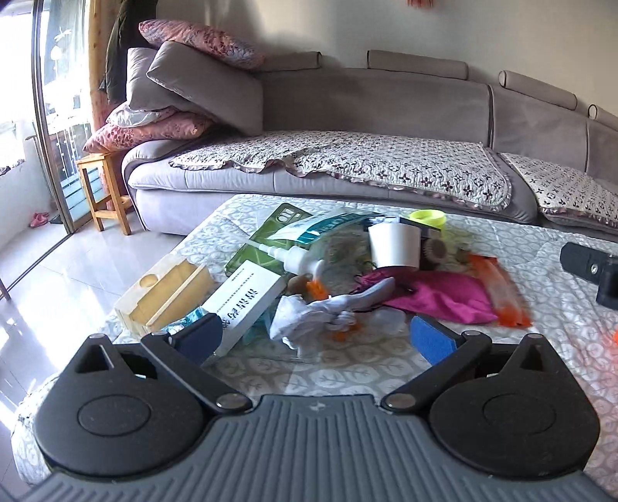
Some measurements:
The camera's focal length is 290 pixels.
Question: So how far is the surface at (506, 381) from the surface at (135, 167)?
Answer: around 40.7 inches

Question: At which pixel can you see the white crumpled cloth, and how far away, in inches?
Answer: (313, 319), 6.9 inches

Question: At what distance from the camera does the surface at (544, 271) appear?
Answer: around 9.7 inches

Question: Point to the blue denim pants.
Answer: can't see any blue denim pants

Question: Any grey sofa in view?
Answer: yes

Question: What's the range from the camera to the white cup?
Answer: around 8.7 inches

